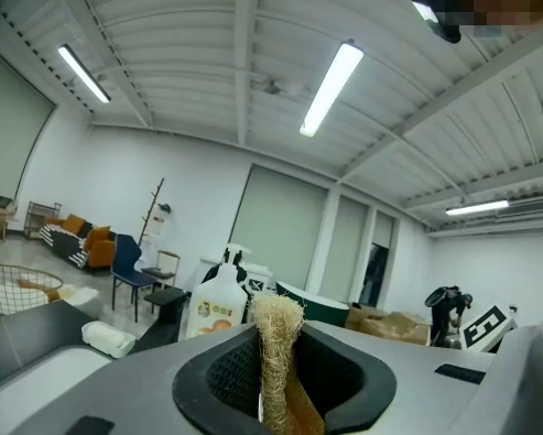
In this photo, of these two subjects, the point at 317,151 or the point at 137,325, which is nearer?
the point at 137,325

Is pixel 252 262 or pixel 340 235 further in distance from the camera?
pixel 340 235

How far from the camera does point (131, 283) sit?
129.4cm

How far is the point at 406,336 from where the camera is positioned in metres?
1.391

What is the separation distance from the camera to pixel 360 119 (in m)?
1.879

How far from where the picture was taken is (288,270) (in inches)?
115.79

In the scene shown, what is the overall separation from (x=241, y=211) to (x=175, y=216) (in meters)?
1.152

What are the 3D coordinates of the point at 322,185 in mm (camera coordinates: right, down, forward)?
(1007, -654, 3272)

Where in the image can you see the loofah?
(278, 383)

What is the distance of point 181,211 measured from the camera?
269.9 centimetres

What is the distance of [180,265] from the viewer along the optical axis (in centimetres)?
252.3

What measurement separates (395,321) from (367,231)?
75.10 inches

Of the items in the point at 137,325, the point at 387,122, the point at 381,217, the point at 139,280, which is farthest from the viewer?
the point at 381,217

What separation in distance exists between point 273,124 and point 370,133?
1419 millimetres

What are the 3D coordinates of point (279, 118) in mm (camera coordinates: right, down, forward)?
(103, -1465, 2322)

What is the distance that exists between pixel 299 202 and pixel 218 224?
1547 millimetres

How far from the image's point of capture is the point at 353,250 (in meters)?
3.173

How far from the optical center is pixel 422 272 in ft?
10.348
